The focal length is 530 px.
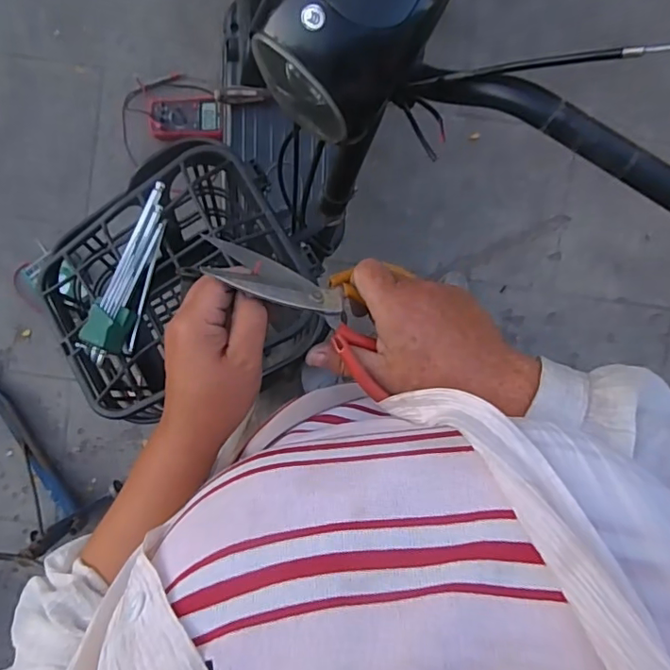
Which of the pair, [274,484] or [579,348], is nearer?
[274,484]

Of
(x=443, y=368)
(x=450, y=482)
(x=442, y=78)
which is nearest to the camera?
(x=450, y=482)

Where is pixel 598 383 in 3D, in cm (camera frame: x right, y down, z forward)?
(16.6, 3.2, 34.9)

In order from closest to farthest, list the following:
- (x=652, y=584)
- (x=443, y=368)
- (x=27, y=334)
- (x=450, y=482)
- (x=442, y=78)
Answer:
(x=652, y=584)
(x=450, y=482)
(x=443, y=368)
(x=442, y=78)
(x=27, y=334)

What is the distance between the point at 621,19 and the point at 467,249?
0.690m

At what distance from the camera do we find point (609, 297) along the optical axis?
4.667 ft

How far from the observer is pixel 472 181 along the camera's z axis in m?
1.409

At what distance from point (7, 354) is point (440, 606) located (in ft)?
4.761

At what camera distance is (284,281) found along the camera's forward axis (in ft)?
1.177

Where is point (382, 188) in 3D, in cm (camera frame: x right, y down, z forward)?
(11.4, -36.3, 134.5)

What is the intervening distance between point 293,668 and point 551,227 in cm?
140.5

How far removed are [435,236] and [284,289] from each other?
115.4 cm

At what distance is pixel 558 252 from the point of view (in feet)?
4.550

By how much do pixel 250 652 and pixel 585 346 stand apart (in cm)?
139.2

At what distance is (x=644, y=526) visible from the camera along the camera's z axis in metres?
0.214

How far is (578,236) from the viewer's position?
1.402 m

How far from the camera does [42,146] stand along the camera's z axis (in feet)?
4.387

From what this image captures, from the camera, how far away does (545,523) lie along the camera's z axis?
0.200 m

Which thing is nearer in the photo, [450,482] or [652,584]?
[652,584]

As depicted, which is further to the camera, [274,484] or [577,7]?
[577,7]

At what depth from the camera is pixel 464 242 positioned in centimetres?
142.3

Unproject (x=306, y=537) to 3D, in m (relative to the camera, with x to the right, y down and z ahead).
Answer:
(-0.013, 0.087, 0.221)

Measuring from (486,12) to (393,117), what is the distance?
391 millimetres
